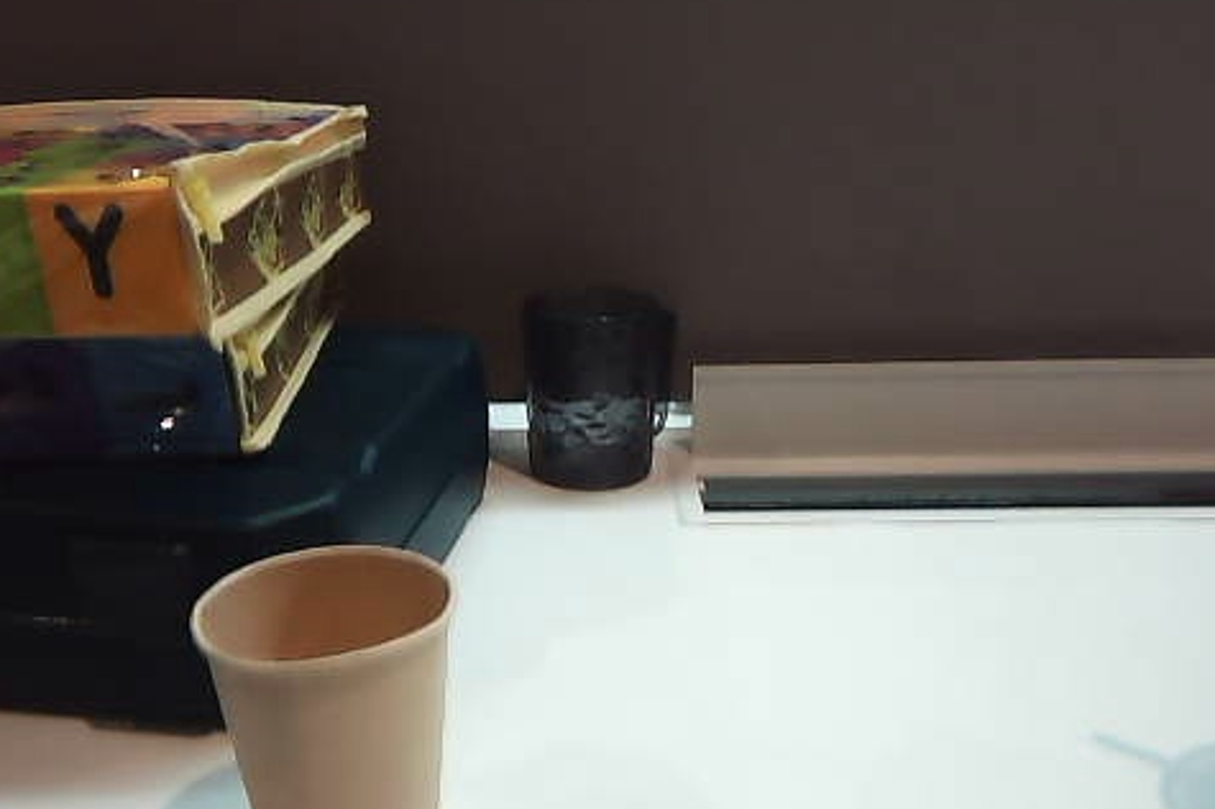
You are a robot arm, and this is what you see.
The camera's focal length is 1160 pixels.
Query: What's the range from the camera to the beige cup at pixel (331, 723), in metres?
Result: 0.319 m
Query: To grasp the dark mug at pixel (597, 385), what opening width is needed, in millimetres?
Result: 84 mm
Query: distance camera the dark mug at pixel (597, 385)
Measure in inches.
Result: 25.3 in
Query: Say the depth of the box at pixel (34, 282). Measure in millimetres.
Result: 404 mm
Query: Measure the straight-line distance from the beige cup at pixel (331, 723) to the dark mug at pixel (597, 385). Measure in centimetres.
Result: 36.4 cm
